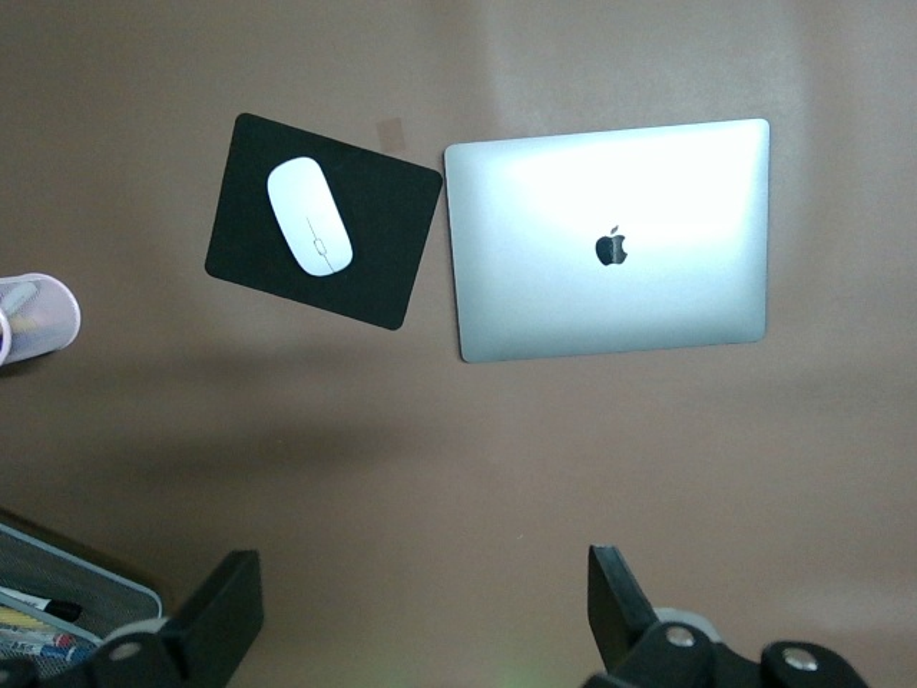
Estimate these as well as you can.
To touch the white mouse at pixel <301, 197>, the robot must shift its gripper 14 centimetres to the left, 17 centimetres up and 37 centimetres forward.
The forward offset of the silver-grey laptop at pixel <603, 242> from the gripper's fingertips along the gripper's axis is 38 centimetres.
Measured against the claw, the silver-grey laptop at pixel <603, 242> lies right.
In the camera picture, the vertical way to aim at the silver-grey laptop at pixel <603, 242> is up.
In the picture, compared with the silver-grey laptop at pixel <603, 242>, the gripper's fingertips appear lower.
